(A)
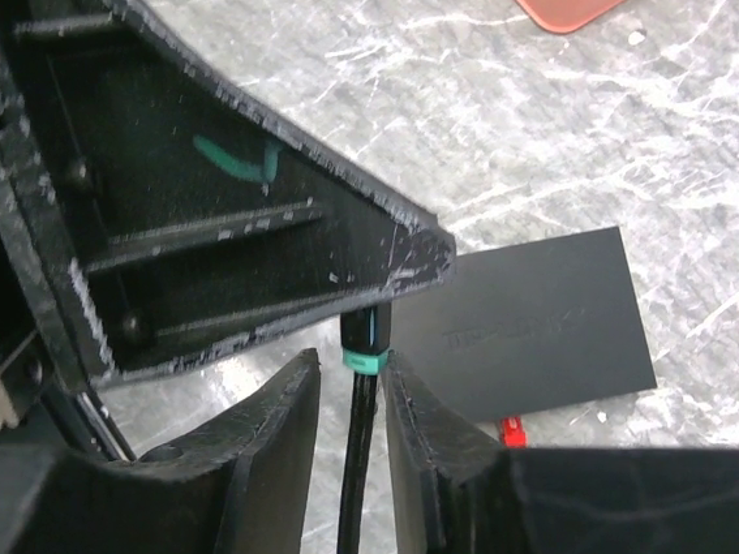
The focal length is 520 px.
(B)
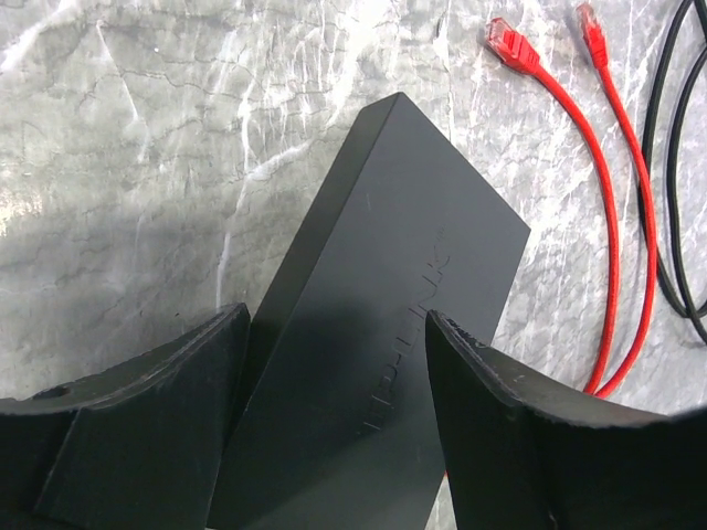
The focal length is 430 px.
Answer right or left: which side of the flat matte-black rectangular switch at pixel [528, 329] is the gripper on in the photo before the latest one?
Left
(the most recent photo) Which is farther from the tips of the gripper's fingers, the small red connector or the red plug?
The red plug
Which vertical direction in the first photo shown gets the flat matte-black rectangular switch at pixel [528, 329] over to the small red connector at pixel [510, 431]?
Down
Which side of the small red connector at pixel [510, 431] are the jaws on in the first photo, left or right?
Left
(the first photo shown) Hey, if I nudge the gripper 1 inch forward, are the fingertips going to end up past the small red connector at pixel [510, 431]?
No
